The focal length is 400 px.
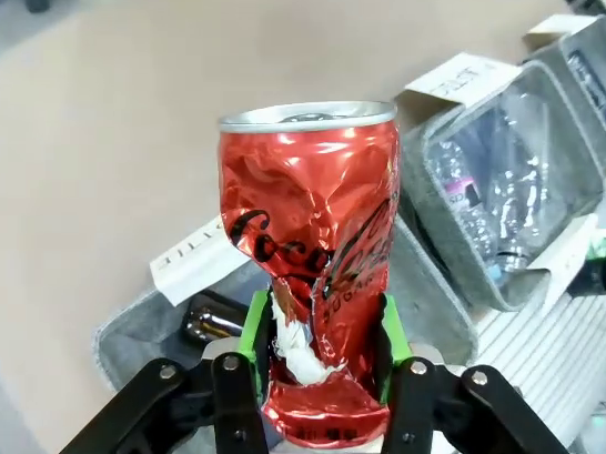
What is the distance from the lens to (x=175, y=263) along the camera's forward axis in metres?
0.34

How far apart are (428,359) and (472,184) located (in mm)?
359

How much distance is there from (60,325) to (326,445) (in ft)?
1.12

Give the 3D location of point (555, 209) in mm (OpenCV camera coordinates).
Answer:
(380, -25, 524)

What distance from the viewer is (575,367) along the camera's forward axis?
2.198 ft

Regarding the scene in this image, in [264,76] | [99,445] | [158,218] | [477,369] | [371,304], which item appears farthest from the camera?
[264,76]

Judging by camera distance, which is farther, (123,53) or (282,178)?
(123,53)

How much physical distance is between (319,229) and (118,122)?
386 millimetres

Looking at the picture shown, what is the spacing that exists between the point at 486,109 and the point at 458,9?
20.7 cm

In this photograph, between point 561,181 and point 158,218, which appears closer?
point 158,218

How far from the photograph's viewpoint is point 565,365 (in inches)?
26.07

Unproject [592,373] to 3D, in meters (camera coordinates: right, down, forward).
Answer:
(0.637, 0.323, 0.682)

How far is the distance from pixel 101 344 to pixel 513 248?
0.49m

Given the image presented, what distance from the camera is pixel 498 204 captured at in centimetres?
49.5

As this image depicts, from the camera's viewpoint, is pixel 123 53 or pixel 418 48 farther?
pixel 418 48

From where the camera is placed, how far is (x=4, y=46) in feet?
3.85

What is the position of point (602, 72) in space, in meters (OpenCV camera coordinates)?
(0.624, -0.316, 0.627)

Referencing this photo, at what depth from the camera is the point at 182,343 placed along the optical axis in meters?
0.35

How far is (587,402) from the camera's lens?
667 millimetres

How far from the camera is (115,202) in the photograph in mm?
390

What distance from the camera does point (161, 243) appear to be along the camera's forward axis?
1.300ft

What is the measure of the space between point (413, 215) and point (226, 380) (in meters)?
0.38

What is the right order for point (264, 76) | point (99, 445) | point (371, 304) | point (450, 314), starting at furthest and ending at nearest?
1. point (264, 76)
2. point (450, 314)
3. point (371, 304)
4. point (99, 445)
